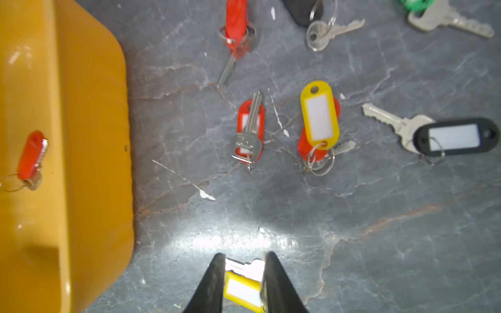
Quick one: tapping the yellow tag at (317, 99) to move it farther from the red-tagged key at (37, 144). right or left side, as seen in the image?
Left.
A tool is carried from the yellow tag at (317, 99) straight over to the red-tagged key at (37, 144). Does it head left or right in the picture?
Left.
